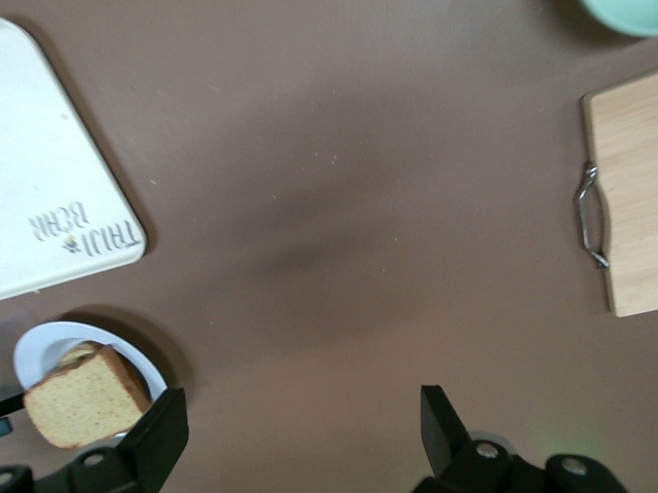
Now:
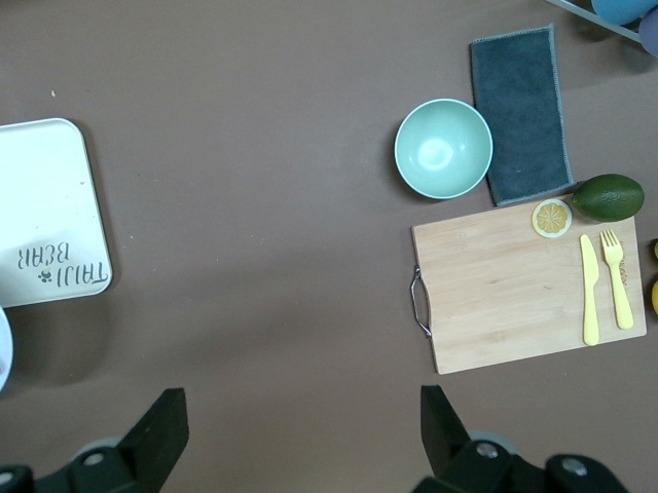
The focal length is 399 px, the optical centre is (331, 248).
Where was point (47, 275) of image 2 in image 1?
[73, 245]
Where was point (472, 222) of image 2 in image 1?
out of view
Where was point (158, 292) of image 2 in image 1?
[208, 248]
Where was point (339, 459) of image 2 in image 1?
[469, 415]
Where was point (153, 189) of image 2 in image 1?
[160, 107]
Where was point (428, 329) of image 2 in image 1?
[602, 256]
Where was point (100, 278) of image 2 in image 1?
[133, 241]
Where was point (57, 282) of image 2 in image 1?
[87, 252]
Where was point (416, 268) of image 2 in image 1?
[589, 168]
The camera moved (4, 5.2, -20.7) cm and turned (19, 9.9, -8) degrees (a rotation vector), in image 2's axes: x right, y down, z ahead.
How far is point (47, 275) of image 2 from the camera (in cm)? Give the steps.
Match in image 1: (73, 245)
Lens distortion: small
Without the rotation = (73, 245) rotated by (-19, -9.9, 8) degrees = (-59, 342)
Parallax in x = -59 - 47 = -106 px
Pixels from centre = -59 - 331 = -390 px
Depth = (focal length * move right - pixels from centre * move ahead) / parallax = (399 * 4 - (-390) * (-20.7)) / (-106) = (1596 - 8073) / (-106) = -6477 / (-106) = 61.1 cm
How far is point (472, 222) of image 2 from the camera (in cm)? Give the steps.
Match in image 1: out of view, so can't triangulate
Estimated depth: about 58.9 cm
